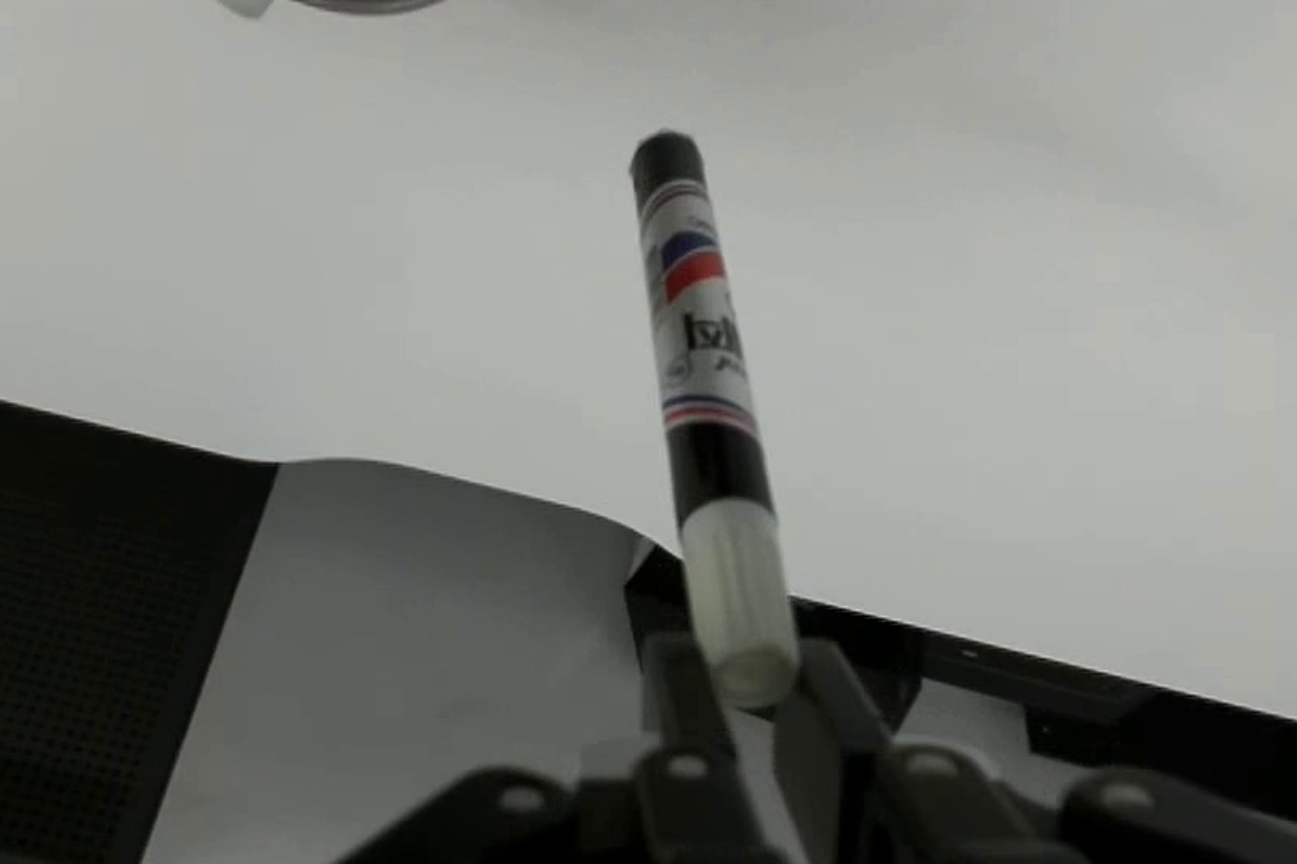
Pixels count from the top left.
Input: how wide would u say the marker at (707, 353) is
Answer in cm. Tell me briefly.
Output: 1.4 cm or so.
